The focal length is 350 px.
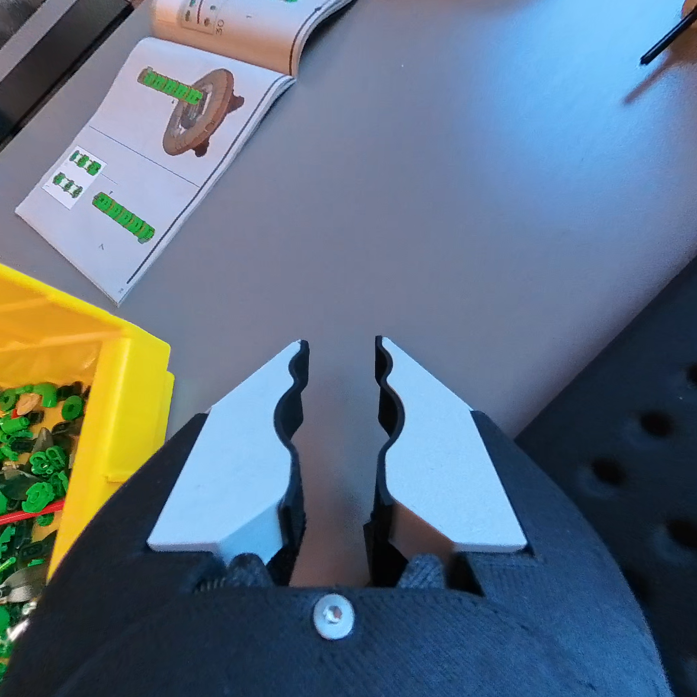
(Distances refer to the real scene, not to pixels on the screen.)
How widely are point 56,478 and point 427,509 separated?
0.225m

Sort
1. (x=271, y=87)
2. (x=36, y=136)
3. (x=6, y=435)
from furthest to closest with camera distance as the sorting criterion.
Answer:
(x=36, y=136) > (x=271, y=87) > (x=6, y=435)

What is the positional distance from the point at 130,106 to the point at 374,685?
39.8 cm

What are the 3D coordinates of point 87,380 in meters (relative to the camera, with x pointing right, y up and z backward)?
(-0.158, -0.021, -0.207)

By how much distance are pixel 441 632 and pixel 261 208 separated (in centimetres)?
22.8

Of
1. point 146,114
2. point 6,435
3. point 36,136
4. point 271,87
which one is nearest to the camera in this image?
point 6,435

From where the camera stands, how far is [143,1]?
0.360m

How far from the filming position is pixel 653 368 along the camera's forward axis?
11.7 centimetres

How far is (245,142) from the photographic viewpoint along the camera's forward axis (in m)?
0.249

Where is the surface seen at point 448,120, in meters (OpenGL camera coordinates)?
(0.055, 0.125, -0.205)

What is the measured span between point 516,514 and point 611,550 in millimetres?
66

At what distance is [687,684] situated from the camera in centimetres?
8.8

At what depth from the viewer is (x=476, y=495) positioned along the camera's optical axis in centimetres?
7.0

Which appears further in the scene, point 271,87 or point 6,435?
point 271,87

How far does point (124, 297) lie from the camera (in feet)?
0.767

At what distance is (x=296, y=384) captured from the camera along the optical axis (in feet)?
0.344

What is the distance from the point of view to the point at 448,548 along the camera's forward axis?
0.061 metres

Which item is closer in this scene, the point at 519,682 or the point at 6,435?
the point at 519,682

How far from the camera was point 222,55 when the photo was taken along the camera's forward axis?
0.949 ft

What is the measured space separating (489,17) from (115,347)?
0.275 metres

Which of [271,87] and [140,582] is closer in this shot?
[140,582]

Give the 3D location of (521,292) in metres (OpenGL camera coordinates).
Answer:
(0.078, 0.024, -0.160)

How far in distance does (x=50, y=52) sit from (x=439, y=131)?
1.473 feet
